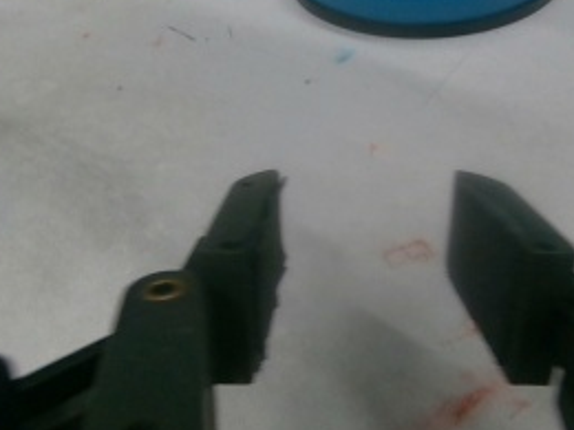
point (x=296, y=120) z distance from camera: 18.6 cm
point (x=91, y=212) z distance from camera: 17.2 cm
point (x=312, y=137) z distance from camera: 17.8 cm
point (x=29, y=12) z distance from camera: 28.3 cm
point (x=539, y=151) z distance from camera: 15.6 cm
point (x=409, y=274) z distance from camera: 13.5 cm
